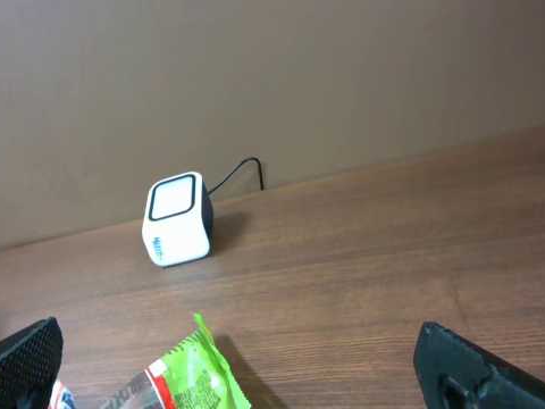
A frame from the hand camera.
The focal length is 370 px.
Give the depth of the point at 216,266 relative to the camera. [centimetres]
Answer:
About 47.2 cm.
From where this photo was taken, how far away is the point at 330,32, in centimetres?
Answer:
About 51.4 cm.
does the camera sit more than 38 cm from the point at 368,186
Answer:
Yes.
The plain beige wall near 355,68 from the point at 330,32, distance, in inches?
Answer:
About 2.4 in.
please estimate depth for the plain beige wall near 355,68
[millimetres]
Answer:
About 535 mm.
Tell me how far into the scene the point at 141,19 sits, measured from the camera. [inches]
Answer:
About 20.6 in.
